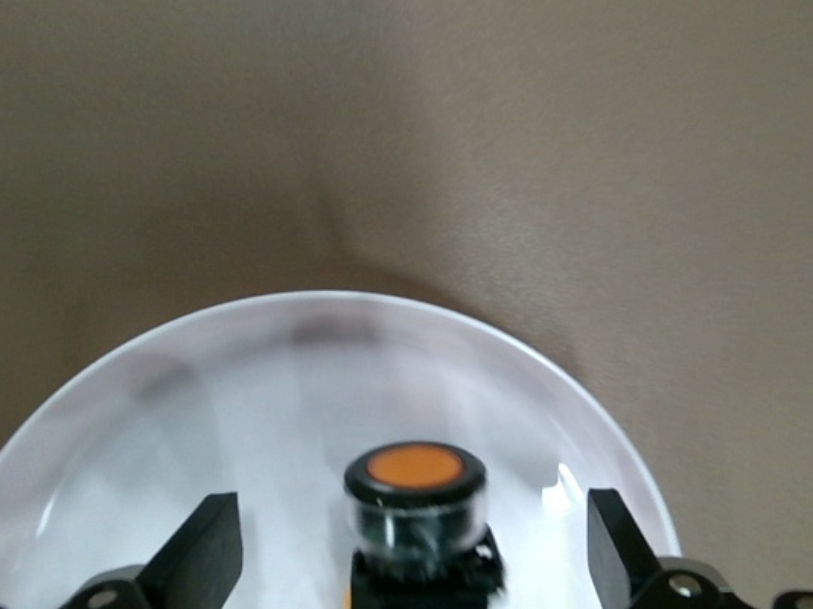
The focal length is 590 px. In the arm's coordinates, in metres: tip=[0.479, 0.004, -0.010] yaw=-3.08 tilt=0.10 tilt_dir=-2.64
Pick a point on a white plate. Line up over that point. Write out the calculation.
White plate: pixel (251, 398)
Going straight down, the gripper lands at: (414, 501)
Offset right in the image: about -0.039 m
Offset up in the image: about 0.034 m
Image right, in the arm's axes = (cos(yaw), sin(yaw)) = (cos(-3.08), sin(-3.08)) = (-0.998, -0.062)
Image up, in the arm's axes = (-sin(yaw), cos(yaw)) = (0.062, -0.998)
Move = offset right * image right + offset up * image up = -0.039 * (-0.998, -0.062) + 0.034 * (0.062, -0.998) = (0.041, -0.032) m
New position = tip + move = (0.479, 0.004) + (0.041, -0.032) = (0.520, -0.028) m
Length of the move = sqrt(0.041^2 + (-0.032)^2) = 0.052 m
Lined up already (within 0.02 m)? 0.052 >= 0.02, so no
